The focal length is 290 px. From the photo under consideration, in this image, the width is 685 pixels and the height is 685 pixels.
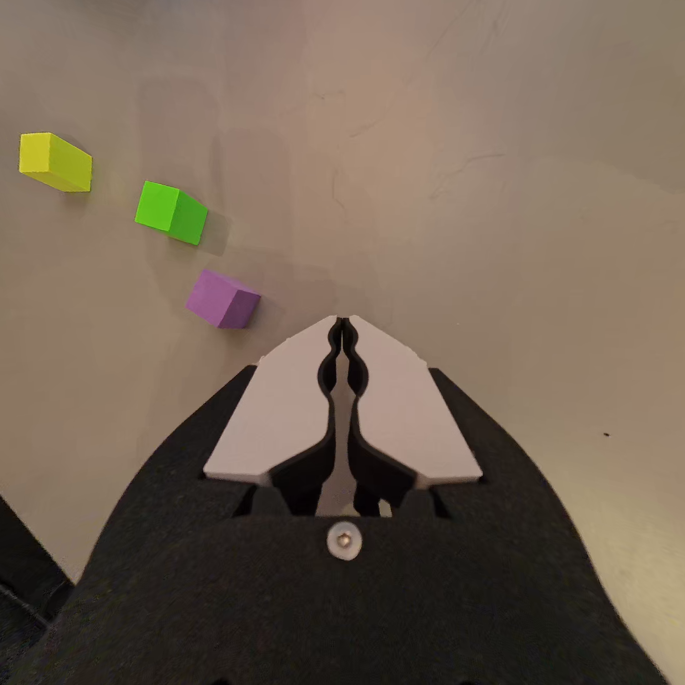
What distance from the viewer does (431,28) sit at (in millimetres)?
159

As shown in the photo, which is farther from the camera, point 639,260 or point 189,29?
point 189,29

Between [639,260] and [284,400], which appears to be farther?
[639,260]

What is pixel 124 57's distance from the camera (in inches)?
8.00

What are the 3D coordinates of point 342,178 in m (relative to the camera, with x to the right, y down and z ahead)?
(0.000, -0.098, 0.171)

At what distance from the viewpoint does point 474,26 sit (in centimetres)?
15.4

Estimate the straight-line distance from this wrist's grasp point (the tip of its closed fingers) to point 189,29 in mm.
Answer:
229

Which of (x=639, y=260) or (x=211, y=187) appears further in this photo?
(x=211, y=187)

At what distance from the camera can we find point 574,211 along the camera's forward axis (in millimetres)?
145

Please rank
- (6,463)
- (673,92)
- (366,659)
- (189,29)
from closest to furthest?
1. (366,659)
2. (673,92)
3. (189,29)
4. (6,463)

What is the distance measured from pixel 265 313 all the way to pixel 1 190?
0.817 feet

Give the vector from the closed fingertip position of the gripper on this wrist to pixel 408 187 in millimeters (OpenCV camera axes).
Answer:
(37, -77, 20)

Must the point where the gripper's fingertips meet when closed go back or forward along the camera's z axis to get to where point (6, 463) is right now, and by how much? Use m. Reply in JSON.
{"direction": "forward", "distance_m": 0.084}

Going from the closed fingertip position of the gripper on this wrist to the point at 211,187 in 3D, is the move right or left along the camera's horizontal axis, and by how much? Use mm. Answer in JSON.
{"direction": "left", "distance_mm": 87}

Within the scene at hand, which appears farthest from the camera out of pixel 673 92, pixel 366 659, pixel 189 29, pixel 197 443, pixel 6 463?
pixel 6 463

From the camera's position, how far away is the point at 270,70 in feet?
0.590

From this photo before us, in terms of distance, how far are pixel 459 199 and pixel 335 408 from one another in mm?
137

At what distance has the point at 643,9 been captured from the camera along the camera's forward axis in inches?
5.43

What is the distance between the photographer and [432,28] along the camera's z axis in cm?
15.9

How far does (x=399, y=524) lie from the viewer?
52mm

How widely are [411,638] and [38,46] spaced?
403 millimetres

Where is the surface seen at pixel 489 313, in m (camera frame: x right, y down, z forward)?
(0.079, -0.015, 0.154)

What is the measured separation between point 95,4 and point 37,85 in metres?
0.073

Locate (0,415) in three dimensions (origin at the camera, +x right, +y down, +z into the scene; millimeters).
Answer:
(-272, 58, 229)

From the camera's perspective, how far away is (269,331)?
0.594 feet

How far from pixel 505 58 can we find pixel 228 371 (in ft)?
0.770

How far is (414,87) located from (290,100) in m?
0.074
